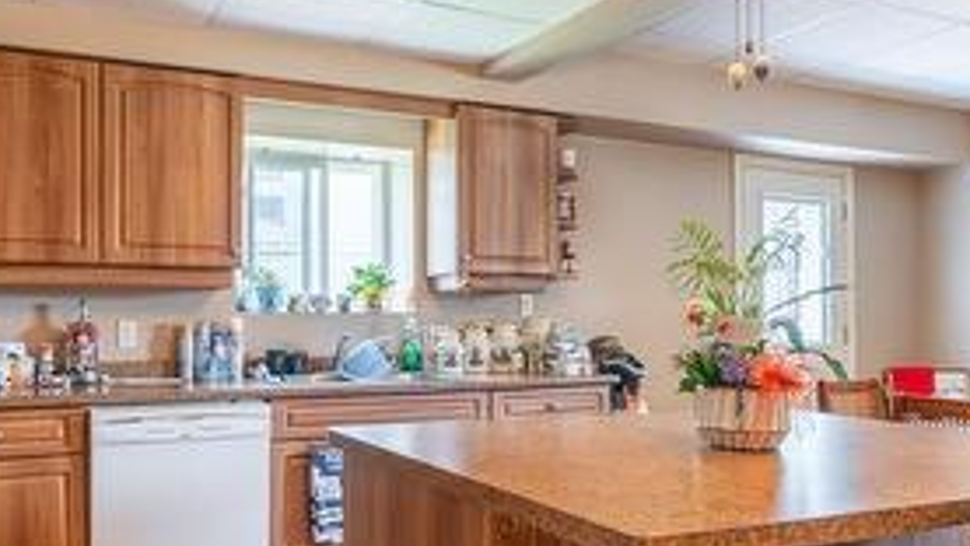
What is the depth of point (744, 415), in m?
1.798
